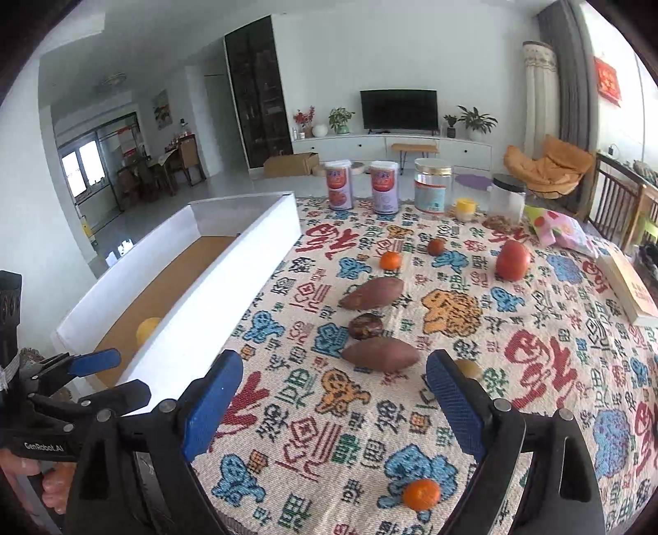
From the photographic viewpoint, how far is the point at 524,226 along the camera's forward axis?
47.9 centimetres

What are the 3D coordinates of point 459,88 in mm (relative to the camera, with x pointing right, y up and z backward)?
(1362, 2080, -1859)

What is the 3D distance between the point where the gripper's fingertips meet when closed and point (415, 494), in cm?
15.4

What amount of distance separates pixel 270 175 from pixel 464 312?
3.021 m

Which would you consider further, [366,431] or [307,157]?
[307,157]

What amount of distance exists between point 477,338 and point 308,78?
3.342 meters

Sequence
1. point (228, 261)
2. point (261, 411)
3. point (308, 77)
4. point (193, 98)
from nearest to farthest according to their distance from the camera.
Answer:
point (261, 411) → point (228, 261) → point (308, 77) → point (193, 98)

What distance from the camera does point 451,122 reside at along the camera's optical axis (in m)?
2.116

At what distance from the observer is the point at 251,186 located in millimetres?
2807

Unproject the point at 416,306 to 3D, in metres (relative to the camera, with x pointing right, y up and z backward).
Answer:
(0.117, -0.033, -0.340)

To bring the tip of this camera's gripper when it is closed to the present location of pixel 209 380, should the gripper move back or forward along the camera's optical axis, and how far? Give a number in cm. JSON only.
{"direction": "back", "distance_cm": 4.3}

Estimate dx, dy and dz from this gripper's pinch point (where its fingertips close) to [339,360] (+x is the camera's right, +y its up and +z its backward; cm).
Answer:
(0.7, -5.6, -16.3)

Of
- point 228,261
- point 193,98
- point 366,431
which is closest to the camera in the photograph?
point 366,431

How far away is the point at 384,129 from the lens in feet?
8.163

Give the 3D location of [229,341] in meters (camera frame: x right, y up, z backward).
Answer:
(-0.146, -0.083, -0.333)

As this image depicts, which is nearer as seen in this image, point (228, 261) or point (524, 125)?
point (228, 261)

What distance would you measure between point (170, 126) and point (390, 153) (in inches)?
153.66

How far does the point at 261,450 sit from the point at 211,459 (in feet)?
0.202

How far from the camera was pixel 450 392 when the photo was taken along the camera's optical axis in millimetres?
85

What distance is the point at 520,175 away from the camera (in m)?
1.373

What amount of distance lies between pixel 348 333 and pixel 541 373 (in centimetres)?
26.4

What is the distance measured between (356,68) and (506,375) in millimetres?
3192

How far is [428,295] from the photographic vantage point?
35.5 centimetres

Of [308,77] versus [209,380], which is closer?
[209,380]

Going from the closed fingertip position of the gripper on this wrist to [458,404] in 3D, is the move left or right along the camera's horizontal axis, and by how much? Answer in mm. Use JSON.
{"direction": "right", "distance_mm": 45}

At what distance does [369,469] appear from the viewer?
0.618ft

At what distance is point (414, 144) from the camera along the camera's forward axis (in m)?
2.318
